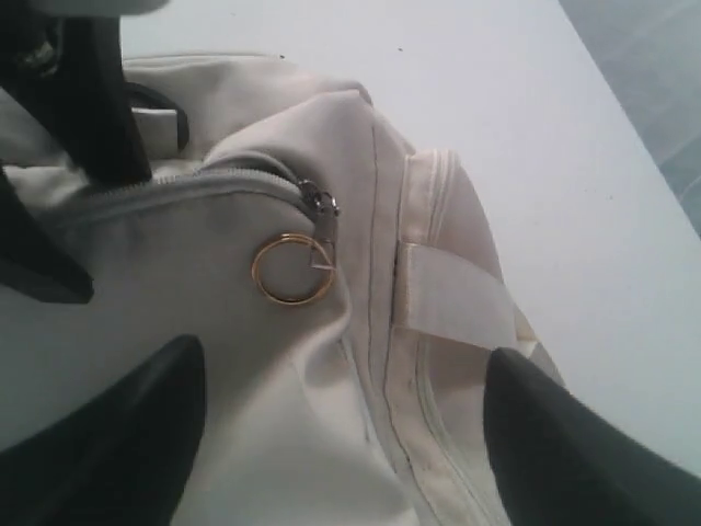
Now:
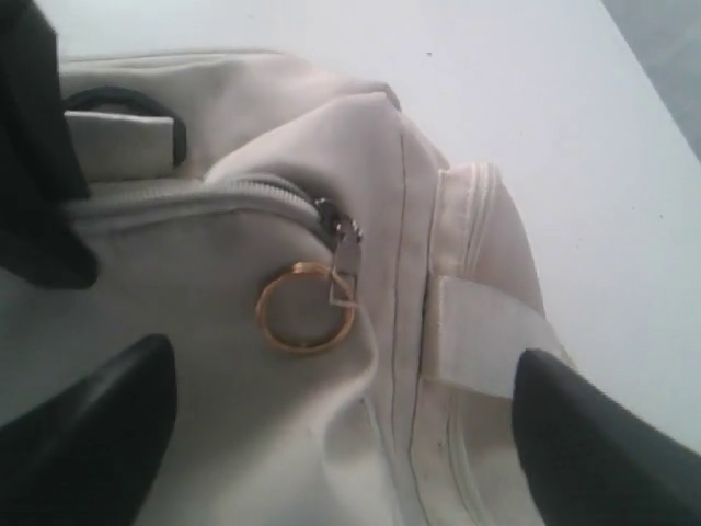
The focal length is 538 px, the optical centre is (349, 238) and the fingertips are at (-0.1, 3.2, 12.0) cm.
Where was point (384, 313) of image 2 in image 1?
[360, 273]
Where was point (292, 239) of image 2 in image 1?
[280, 214]
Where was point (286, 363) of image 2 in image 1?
[276, 314]
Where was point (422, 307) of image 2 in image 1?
[393, 269]
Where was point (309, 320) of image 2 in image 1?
[295, 279]
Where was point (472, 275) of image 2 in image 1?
[435, 244]
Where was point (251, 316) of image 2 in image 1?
[247, 277]
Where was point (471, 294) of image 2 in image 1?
[435, 259]
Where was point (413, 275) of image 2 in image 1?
[385, 243]
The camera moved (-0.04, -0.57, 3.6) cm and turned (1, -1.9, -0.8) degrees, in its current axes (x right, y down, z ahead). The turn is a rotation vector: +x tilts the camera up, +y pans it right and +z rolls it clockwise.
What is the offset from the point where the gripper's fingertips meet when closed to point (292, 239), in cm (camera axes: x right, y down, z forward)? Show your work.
Match in image 1: (280, 214)
Lens distortion: small
With the camera's turn undone = (280, 214) rotated by (-1, 1.9, 0.8) degrees = (298, 223)
Parallax in y = 223 - 239 = -16 px
Pixels from centre = 223 - 238 = -15 px
Depth = (focal length * move down - pixels from centre * move ahead) / parallax = (538 * (-0.57) - (-15) * 3.6) / (-16) = (-306.66 - (-54)) / (-16) = -252.66 / (-16) = 15.8 cm
Right of the camera = (x - centre x) * depth / focal length = (292 - 349) * 15.8 / 538 = -1.7 cm
Down from the camera = (y - centre y) * depth / focal length = (239 - 238) * 15.8 / 538 = 0.0 cm
Offset = (right, down, depth) - fingertips = (-1.7, 0.0, 15.8) - (-0.1, 3.2, 12.0) = (-1.6, -3.2, 3.8) cm
Between the fingers? no
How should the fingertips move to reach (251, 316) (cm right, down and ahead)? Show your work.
Match in image 1: (247, 277)
Lens distortion: small
With the camera's turn undone = (247, 277) rotated by (-1, 1.9, 0.8) degrees = (265, 285)
Parallax in y = 285 - 316 = -31 px
Pixels from centre = 285 - 238 = 47 px
Depth = (focal length * move down - pixels from centre * move ahead) / parallax = (538 * (-0.57) - 47 * 3.6) / (-31) = (-306.66 - 169.2) / (-31) = -475.86 / (-31) = 15.4 cm
Right of the camera = (x - centre x) * depth / focal length = (251 - 349) * 15.4 / 538 = -2.8 cm
Down from the camera = (y - centre y) * depth / focal length = (316 - 238) * 15.4 / 538 = 2.2 cm
Offset = (right, down, depth) - fingertips = (-2.8, 2.2, 15.4) - (-0.1, 3.2, 12.0) = (-2.7, -1.0, 3.4) cm
Between the fingers? no
